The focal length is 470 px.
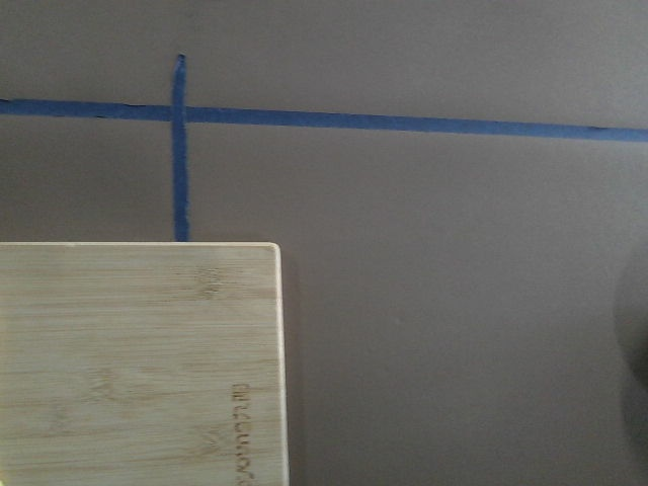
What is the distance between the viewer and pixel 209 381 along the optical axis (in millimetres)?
286

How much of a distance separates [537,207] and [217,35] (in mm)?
253

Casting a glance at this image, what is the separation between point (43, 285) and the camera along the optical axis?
0.894 feet

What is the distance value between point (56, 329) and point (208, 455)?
11.6cm

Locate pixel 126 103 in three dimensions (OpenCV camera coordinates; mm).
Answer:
(-126, -90, 299)

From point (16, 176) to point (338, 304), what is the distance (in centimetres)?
21.6

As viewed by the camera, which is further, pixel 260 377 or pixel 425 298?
pixel 425 298

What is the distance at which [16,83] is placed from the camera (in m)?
0.29

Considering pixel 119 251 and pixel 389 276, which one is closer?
pixel 119 251

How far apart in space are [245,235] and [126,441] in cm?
14.2

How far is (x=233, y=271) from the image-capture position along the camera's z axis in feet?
0.95

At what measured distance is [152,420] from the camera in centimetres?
27.9

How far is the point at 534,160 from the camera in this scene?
0.34 meters

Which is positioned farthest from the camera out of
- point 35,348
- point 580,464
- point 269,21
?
point 580,464

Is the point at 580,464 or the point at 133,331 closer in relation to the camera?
the point at 133,331

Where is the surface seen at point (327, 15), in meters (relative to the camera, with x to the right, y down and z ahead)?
(0.002, -0.157, 0.321)

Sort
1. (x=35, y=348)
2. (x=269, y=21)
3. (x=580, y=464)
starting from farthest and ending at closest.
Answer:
1. (x=580, y=464)
2. (x=269, y=21)
3. (x=35, y=348)

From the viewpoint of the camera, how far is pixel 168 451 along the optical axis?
11.04 inches

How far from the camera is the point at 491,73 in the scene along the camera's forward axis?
1.114ft

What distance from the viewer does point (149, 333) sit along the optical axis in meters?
0.28

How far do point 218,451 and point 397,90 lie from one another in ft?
0.86

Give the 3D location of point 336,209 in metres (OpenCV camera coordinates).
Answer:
(0.009, -0.024, 0.319)

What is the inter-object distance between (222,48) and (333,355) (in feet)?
0.71
